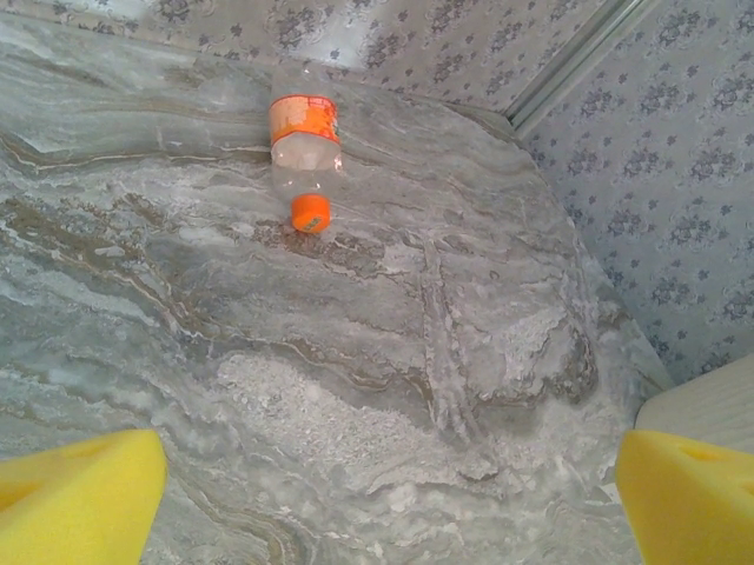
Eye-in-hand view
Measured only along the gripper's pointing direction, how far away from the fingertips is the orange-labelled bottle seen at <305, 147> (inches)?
12.2
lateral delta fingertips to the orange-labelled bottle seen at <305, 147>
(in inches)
left by 2.6
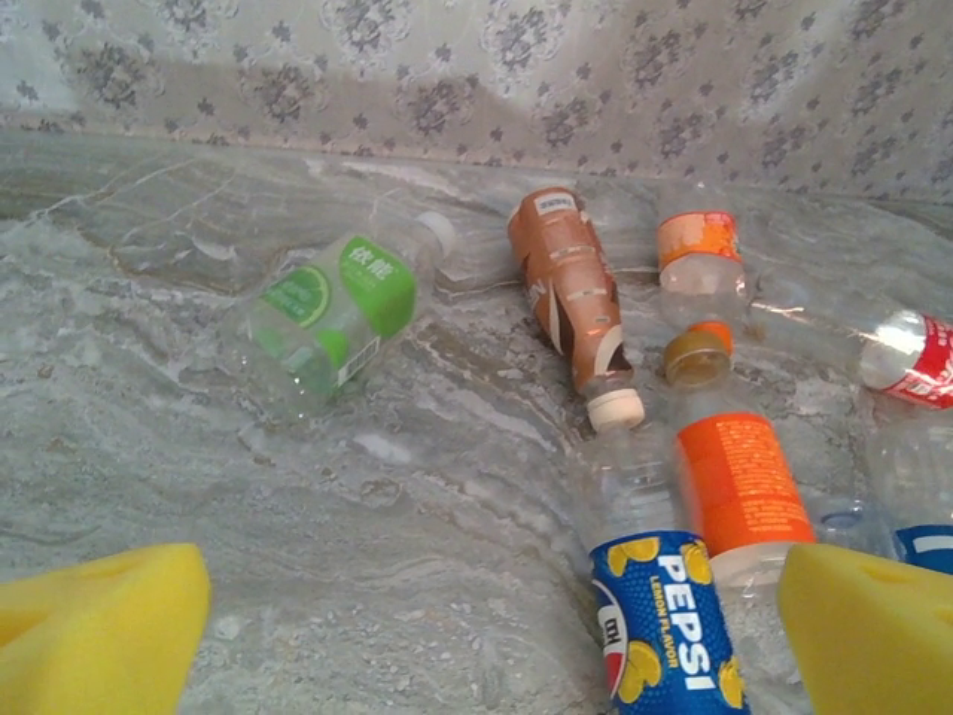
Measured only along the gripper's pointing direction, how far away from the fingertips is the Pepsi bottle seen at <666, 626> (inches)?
4.1
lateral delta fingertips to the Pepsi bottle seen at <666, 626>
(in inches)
right by 2.9
